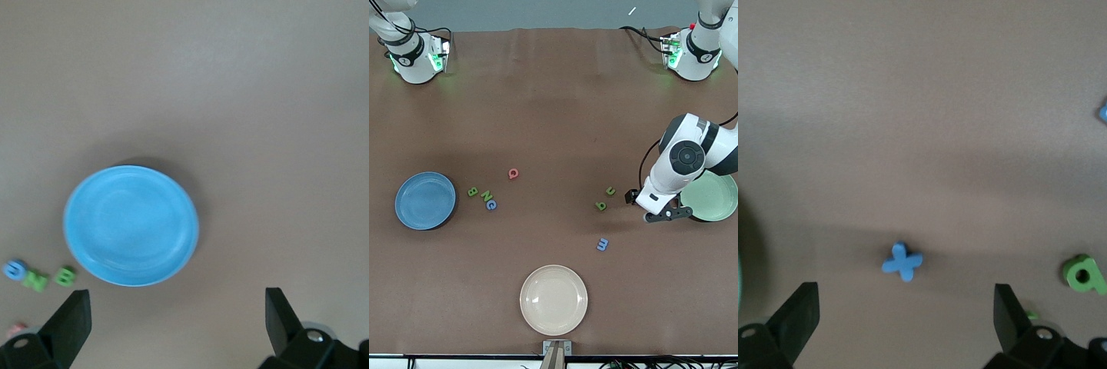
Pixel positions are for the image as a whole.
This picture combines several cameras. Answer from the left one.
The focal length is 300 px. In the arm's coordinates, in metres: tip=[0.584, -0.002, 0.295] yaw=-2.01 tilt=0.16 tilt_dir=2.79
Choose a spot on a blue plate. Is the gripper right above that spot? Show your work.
Blue plate: at (132, 224)
Spot straight below the gripper: (186, 172)
Offset right in the picture ≈ -0.085 m
Offset up in the picture ≈ -0.082 m
Picture right, in the arm's axes = (cos(yaw), sin(yaw)) = (cos(-2.01), sin(-2.01)) = (-0.425, -0.905)
Picture up, in the arm's axes = (-sin(yaw), cos(yaw)) = (0.905, -0.425)
Move = offset right × picture right + offset up × picture up = -0.085 × (-0.425, -0.905) + (-0.082) × (0.905, -0.425) = (-0.038, 0.112) m
New position = tip + move = (0.584, -0.002) + (-0.038, 0.112) = (0.546, 0.110) m
Distance to move = √((-0.038)² + 0.112²) = 0.118 m
Lined up (within 0.02 m)? 0.118 ≥ 0.02, so no
